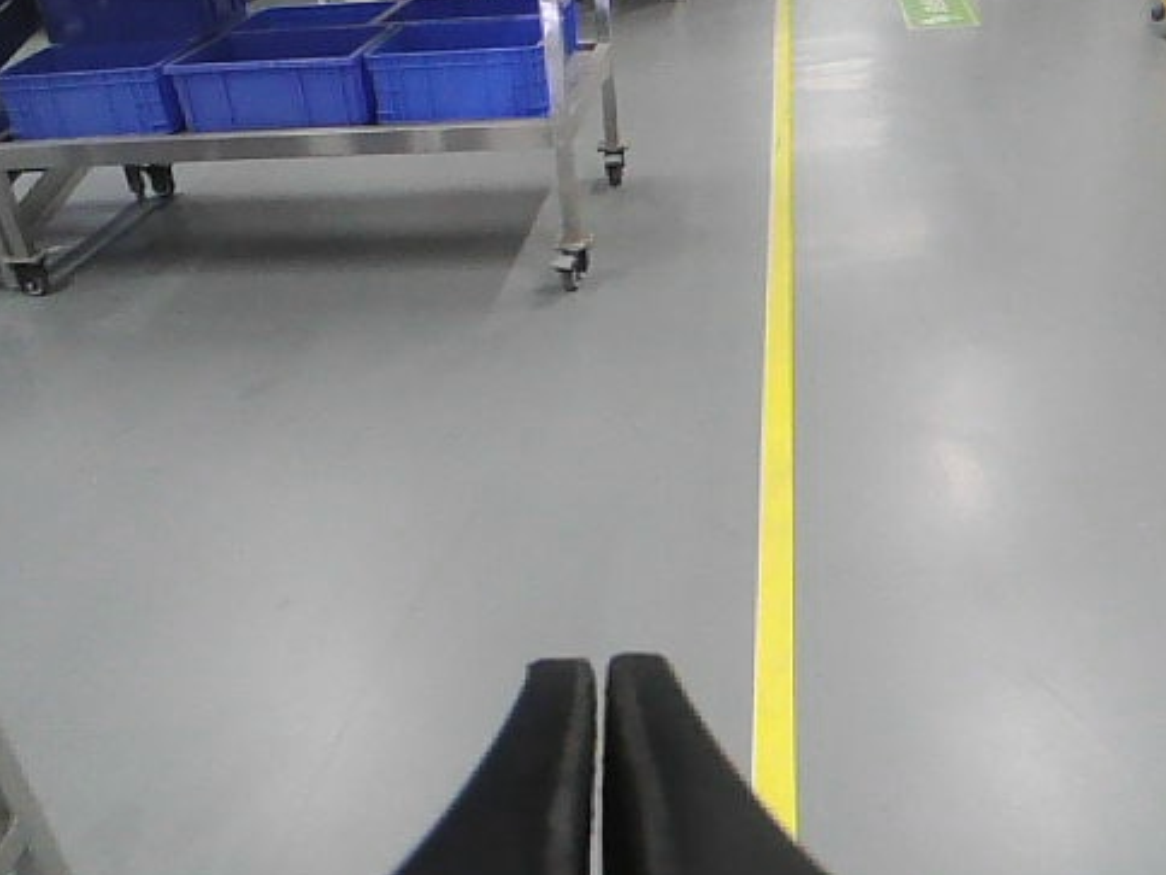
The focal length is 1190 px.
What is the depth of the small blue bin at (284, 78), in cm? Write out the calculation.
Actual span: about 45.6 cm
Opposite edges: (172, 81), (365, 76)
Apparent span = sqrt((365 - 172)^2 + (81 - 76)^2) = 193 px
Depth = focal length * actual span / apparent span = 1190 * 45.6 / 193 = 281.2 cm
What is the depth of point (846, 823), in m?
1.403
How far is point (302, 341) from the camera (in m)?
2.675
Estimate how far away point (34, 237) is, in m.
3.121
